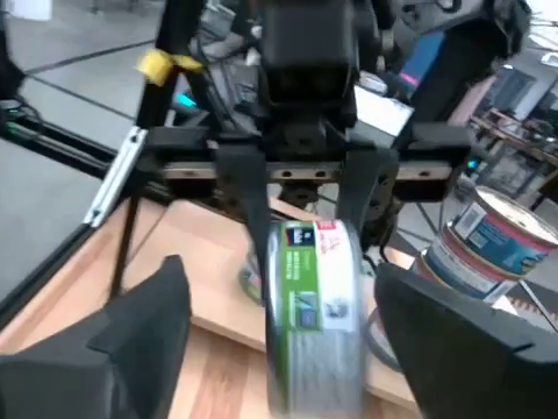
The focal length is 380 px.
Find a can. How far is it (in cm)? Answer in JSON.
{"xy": [315, 302], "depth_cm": 12.2}
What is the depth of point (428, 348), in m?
0.081
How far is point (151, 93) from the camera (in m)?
0.510
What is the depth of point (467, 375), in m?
0.068
